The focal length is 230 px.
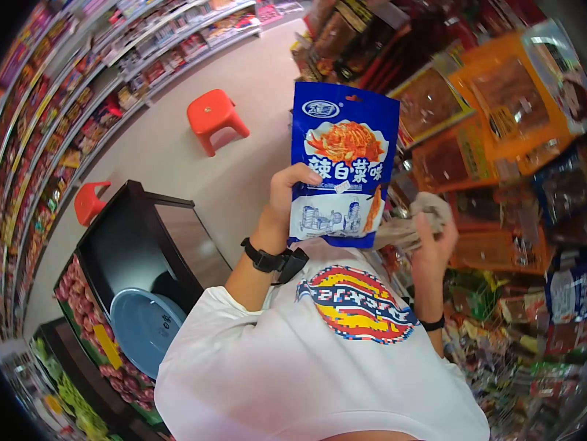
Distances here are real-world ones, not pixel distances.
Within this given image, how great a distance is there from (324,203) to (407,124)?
452 mm

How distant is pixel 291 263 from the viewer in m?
0.379

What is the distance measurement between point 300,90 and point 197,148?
1.635m

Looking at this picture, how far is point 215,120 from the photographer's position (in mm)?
1285

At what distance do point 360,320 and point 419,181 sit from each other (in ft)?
1.892

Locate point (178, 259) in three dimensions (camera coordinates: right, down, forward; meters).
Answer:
(-0.537, 0.181, 0.940)

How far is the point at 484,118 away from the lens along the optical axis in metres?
0.225

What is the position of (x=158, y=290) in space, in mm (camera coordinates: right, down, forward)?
(-620, 318, 860)

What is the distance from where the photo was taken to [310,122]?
27.4 centimetres

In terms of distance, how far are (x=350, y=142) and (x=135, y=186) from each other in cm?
97.5

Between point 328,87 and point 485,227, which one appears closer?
point 328,87

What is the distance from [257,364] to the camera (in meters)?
0.191

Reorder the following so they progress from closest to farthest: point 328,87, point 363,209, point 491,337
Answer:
point 328,87, point 363,209, point 491,337

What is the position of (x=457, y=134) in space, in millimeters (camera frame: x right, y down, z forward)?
(403, -215, 421)

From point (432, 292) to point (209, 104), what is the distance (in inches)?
59.61

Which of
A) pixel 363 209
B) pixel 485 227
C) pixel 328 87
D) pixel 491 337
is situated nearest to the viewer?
pixel 328 87

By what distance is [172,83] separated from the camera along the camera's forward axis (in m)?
1.524

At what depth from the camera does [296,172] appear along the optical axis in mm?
280

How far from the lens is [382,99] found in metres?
0.273

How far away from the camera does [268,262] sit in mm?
369

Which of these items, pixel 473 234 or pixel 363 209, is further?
pixel 473 234

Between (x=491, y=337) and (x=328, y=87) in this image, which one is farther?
(x=491, y=337)

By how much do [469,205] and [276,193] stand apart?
602mm
